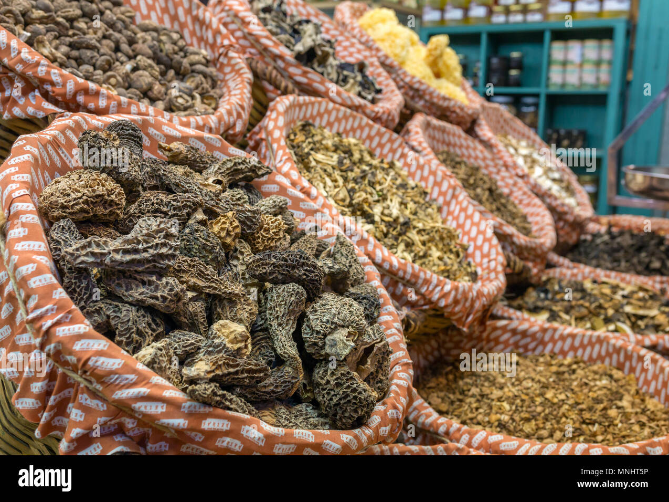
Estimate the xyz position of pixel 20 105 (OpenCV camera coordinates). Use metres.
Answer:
(-0.69, -0.32, 1.21)

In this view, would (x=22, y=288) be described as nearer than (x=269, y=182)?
Yes

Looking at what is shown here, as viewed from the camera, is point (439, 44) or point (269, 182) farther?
point (439, 44)

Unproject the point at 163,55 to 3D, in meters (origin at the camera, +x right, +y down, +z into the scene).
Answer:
(-0.51, -0.59, 1.66)

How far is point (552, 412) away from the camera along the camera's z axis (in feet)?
4.91

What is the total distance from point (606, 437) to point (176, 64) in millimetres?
1612

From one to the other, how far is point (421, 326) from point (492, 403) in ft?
0.92

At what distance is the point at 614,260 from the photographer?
2628mm

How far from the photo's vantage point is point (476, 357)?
1.72m

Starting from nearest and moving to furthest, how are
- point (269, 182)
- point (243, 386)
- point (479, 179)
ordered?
point (243, 386) → point (269, 182) → point (479, 179)

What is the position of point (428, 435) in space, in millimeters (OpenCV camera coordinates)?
(233, 454, 1361)

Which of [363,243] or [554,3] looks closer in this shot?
[363,243]

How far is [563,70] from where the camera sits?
15.0 ft

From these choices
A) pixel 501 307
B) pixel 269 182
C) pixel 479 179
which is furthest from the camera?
pixel 479 179

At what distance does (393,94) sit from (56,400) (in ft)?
6.12

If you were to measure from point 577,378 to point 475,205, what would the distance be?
70 cm

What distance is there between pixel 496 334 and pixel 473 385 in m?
0.28

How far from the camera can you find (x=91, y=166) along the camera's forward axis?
1.02 metres

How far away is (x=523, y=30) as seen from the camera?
468 centimetres

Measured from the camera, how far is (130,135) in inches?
44.3

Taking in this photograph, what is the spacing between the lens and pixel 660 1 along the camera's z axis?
4354 millimetres

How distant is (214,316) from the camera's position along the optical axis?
94cm

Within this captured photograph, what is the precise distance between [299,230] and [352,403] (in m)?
0.53
